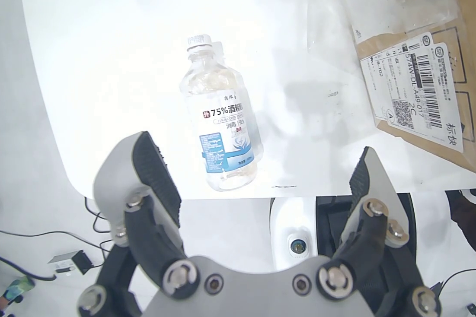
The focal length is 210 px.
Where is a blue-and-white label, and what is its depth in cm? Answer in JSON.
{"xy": [218, 115], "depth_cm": 22.4}
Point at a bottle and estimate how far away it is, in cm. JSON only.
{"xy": [209, 87], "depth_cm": 22.3}
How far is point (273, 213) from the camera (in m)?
0.68
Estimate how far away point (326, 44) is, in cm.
25.5
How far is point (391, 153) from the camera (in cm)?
28.5
